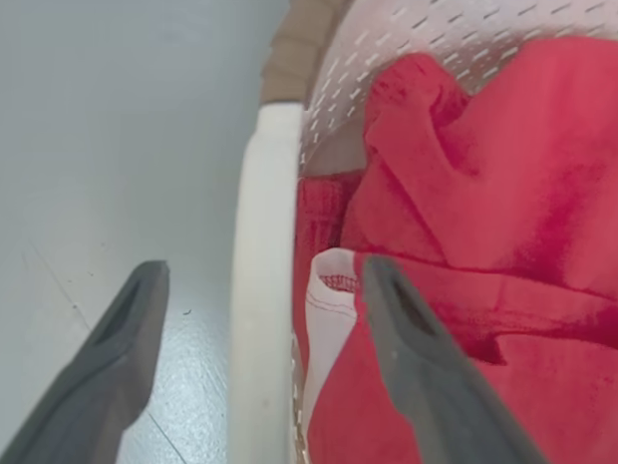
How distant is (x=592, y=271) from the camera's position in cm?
18.6

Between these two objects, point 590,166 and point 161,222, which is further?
point 161,222

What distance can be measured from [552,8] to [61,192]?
0.24m

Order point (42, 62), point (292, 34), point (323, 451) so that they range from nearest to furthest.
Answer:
1. point (292, 34)
2. point (323, 451)
3. point (42, 62)

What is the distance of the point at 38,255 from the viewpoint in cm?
25.4

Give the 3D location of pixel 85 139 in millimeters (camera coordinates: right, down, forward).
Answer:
(-120, -50, 253)

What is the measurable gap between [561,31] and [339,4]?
0.360ft

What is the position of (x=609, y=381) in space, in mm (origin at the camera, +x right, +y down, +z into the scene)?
(109, 54, 182)

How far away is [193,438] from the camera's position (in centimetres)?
26.3

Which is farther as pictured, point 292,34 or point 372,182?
point 372,182

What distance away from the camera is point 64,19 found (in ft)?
0.82

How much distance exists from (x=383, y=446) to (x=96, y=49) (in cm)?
23.6

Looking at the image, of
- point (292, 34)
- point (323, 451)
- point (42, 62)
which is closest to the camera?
point (292, 34)

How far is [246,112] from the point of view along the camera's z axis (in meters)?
0.25

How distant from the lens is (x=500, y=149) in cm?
18.1

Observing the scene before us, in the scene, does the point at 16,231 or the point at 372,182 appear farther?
the point at 16,231

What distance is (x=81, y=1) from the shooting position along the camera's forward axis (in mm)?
250

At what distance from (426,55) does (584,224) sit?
0.09 meters

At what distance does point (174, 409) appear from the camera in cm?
26.0

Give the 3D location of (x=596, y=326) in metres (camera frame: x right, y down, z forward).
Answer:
(0.106, 0.035, 0.185)

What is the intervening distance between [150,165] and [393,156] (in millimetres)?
137

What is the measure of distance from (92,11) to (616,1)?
0.24m

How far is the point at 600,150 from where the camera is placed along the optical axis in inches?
7.43
